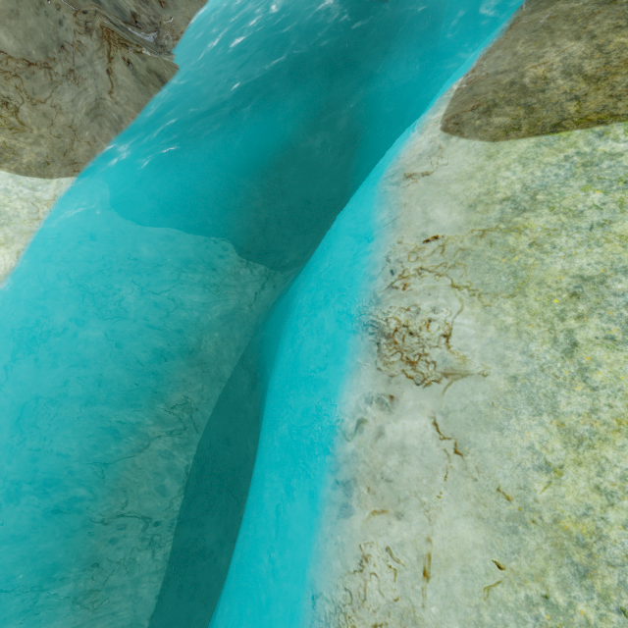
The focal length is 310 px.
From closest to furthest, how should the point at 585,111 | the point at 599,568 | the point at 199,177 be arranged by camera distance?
the point at 599,568, the point at 585,111, the point at 199,177

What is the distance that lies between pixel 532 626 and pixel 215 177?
15751mm

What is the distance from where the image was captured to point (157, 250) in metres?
12.4

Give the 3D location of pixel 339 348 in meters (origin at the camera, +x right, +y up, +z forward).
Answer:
(0.45, -0.63, 5.66)

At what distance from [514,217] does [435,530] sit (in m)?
4.56

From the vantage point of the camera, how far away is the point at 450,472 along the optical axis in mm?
3889

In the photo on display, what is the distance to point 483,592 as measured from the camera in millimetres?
3342

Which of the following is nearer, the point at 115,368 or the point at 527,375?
the point at 527,375

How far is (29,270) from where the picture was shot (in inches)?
430

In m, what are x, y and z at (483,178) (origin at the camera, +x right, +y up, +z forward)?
(2.91, 2.34, 5.40)

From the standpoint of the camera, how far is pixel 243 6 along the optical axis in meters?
14.6

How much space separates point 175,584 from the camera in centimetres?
1055

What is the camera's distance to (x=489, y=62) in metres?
6.50

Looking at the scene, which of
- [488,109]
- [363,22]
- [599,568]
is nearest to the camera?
[599,568]

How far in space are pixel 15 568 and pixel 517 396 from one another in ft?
47.2

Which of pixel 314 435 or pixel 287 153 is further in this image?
pixel 287 153

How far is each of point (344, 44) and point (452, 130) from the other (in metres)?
12.9

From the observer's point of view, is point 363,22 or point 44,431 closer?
point 44,431

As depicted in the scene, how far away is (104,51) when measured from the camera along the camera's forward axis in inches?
454

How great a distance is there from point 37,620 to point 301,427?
11.3m

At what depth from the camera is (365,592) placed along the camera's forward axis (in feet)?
12.6

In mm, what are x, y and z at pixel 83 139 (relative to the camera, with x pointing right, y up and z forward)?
(-8822, 6678, 12039)

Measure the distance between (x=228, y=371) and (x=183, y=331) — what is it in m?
2.26
